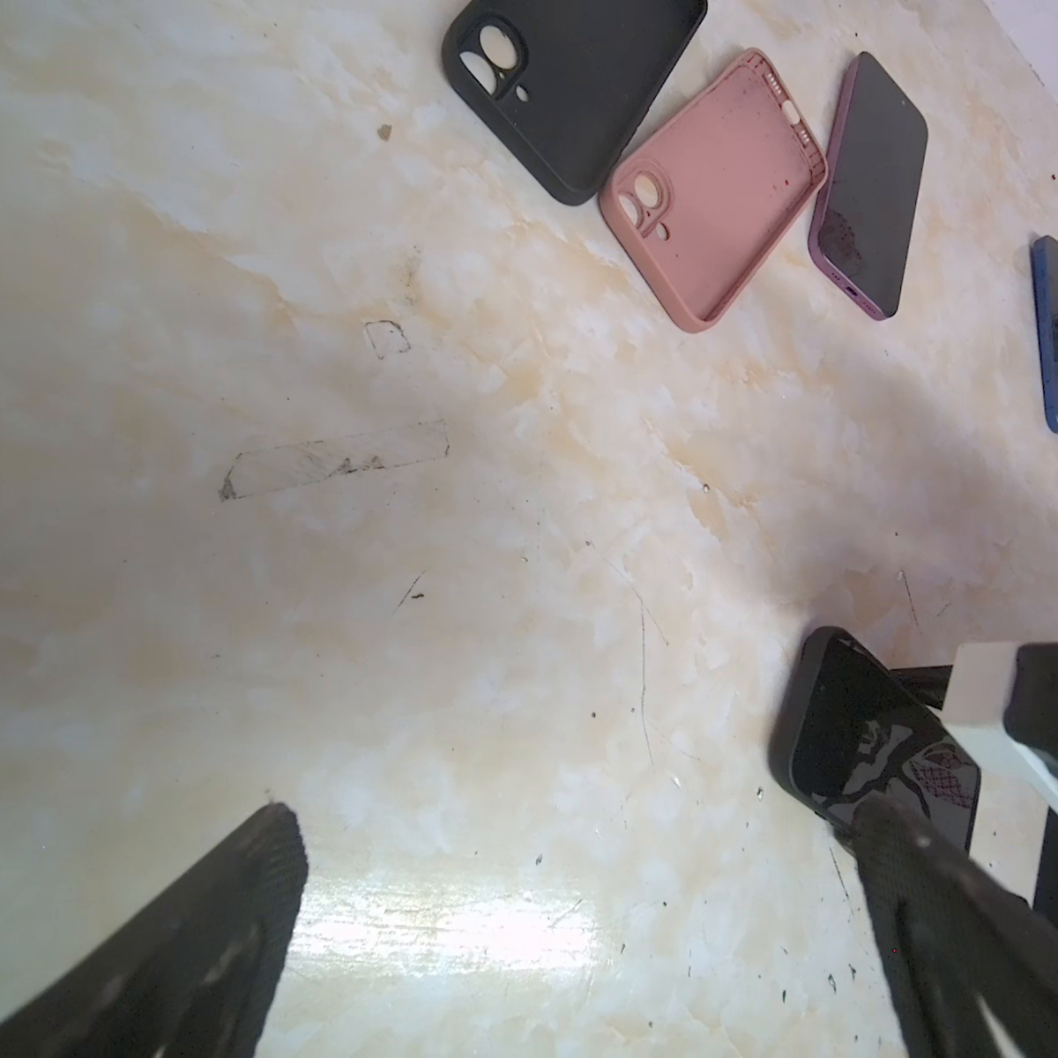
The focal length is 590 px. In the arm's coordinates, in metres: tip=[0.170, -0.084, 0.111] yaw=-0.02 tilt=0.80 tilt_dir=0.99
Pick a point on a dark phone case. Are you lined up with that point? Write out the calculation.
Dark phone case: pixel (599, 49)
Spot straight below the gripper: (407, 738)
Error right in the picture ≈ 0.065 m
Error up in the picture ≈ 0.260 m
Picture right, in the arm's axes = (cos(yaw), sin(yaw)) = (cos(-0.02), sin(-0.02)) = (1.000, -0.020)
Picture up, in the arm's axes = (-sin(yaw), cos(yaw)) = (0.020, 1.000)
Move = error right × picture right + error up × picture up = 0.065 × (1.000, -0.020) + 0.260 × (0.020, 1.000) = (0.070, 0.259) m
Goal = tip + move = (0.170, -0.084) + (0.070, 0.259) = (0.240, 0.175) m
Distance to move = √(0.070² + 0.259²) = 0.268 m
Lined up (within 0.02 m)? 0.268 ≥ 0.02, so no
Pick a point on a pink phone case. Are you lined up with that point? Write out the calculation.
Pink phone case: pixel (734, 163)
Spot straight below the gripper: (407, 738)
Error right in the picture ≈ 0.147 m
Error up in the picture ≈ 0.244 m
Picture right, in the arm's axes = (cos(yaw), sin(yaw)) = (cos(-0.02), sin(-0.02)) = (1.000, -0.020)
Picture up, in the arm's axes = (-sin(yaw), cos(yaw)) = (0.020, 1.000)
Move = error right × picture right + error up × picture up = 0.147 × (1.000, -0.020) + 0.244 × (0.020, 1.000) = (0.152, 0.241) m
Goal = tip + move = (0.170, -0.084) + (0.152, 0.241) = (0.322, 0.157) m
Distance to move = √(0.152² + 0.241²) = 0.285 m
Lined up (within 0.02 m)? 0.285 ≥ 0.02, so no
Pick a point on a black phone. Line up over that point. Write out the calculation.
Black phone: pixel (858, 740)
Spot straight below the gripper: (407, 738)
Error right in the picture ≈ 0.206 m
Error up in the picture ≈ -0.017 m
Picture right, in the arm's axes = (cos(yaw), sin(yaw)) = (cos(-0.02), sin(-0.02)) = (1.000, -0.020)
Picture up, in the arm's axes = (-sin(yaw), cos(yaw)) = (0.020, 1.000)
Move = error right × picture right + error up × picture up = 0.206 × (1.000, -0.020) + (-0.017) × (0.020, 1.000) = (0.206, -0.021) m
Goal = tip + move = (0.170, -0.084) + (0.206, -0.021) = (0.376, -0.105) m
Distance to move = √(0.206² + (-0.021)²) = 0.207 m
Already lined up (within 0.02 m)? 0.207 ≥ 0.02, so no
